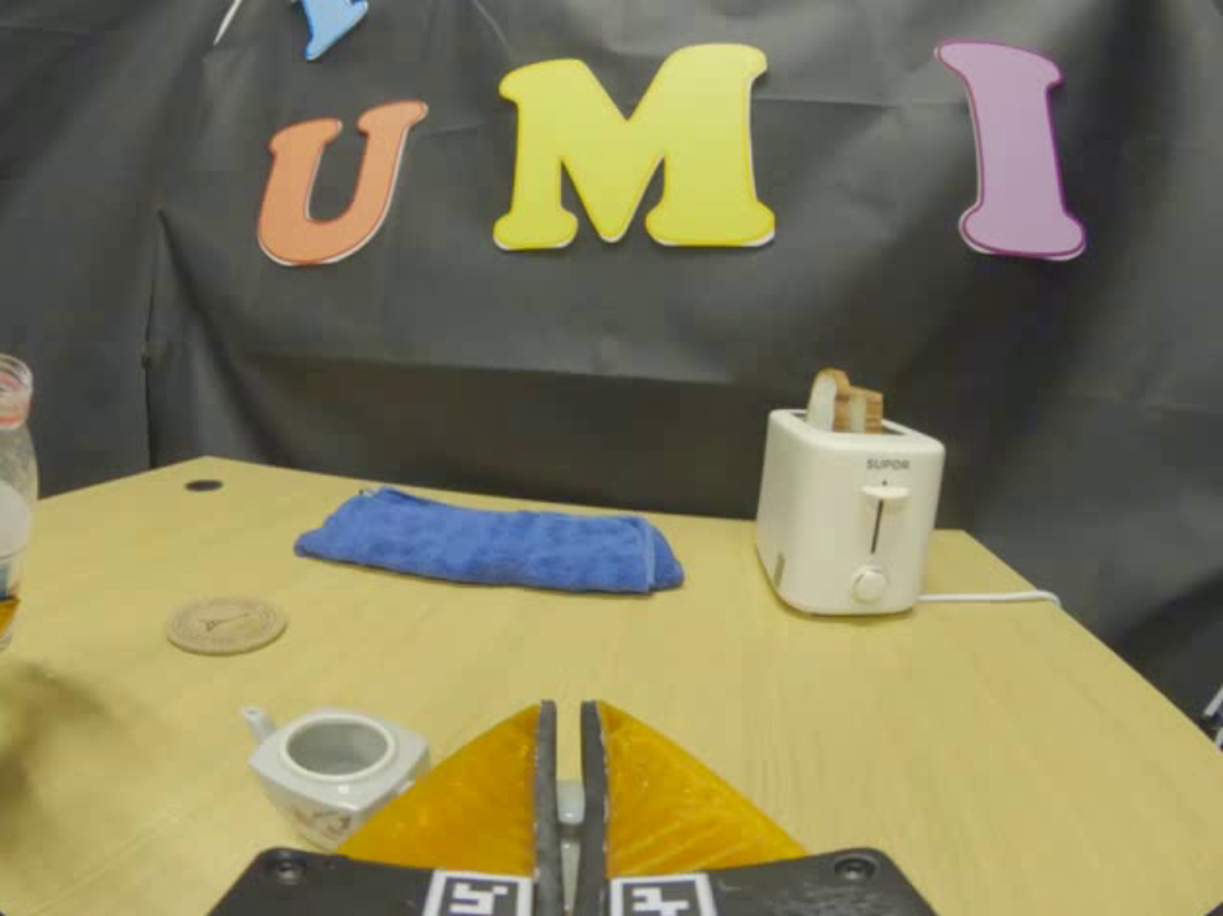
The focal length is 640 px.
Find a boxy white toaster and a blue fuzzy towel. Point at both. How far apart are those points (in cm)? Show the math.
Boxy white toaster: at (851, 484), depth ≈ 46.6 cm
Blue fuzzy towel: at (402, 532), depth ≈ 60.6 cm
Offset in the image plane ≈ 38.5 cm
Depth offset = 60.6 − 46.6 = 14.0 cm
Distance = √(offset in the image plane² + depth offset²) = √(38.5² + 14.0²) = 41.0 cm
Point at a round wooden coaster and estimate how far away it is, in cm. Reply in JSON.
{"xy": [222, 625], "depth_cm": 41.4}
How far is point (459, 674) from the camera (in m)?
0.40
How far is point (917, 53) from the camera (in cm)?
51.9
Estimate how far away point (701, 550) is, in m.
0.67
